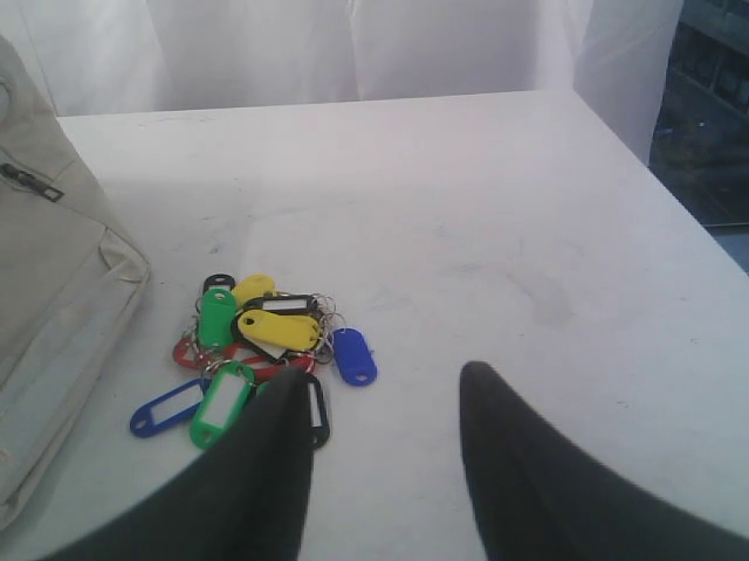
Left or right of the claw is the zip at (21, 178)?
left

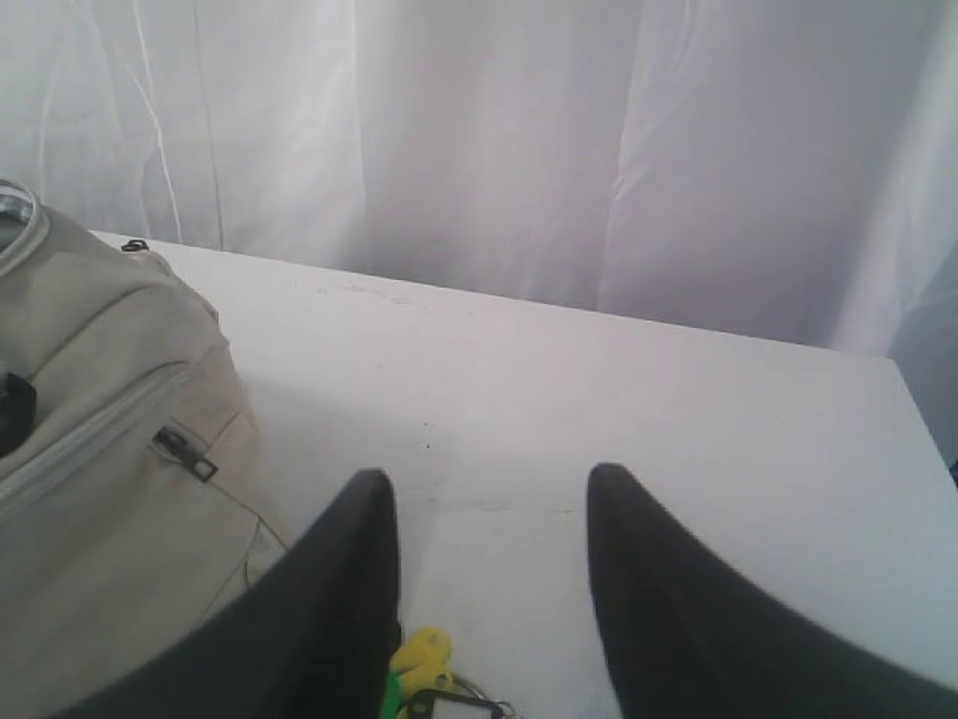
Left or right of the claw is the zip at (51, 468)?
left

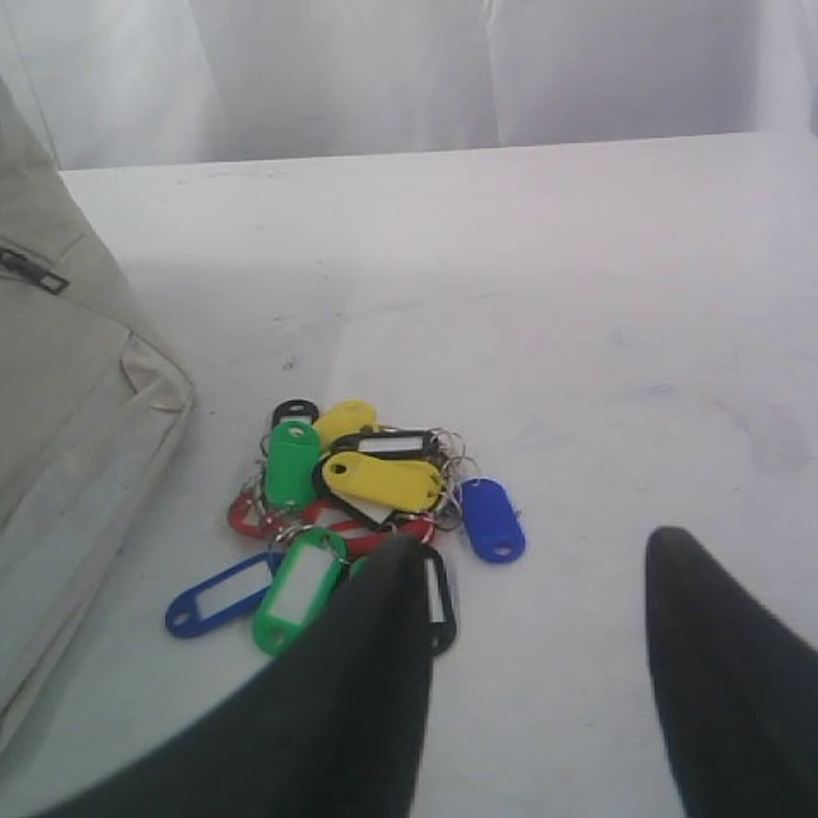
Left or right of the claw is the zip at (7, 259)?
left

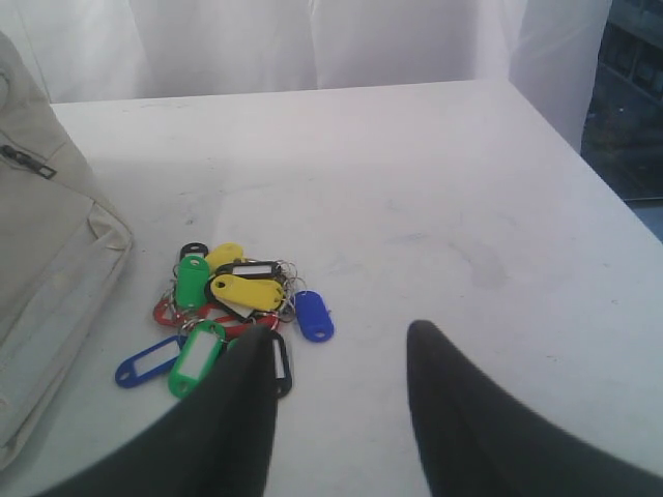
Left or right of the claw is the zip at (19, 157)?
left

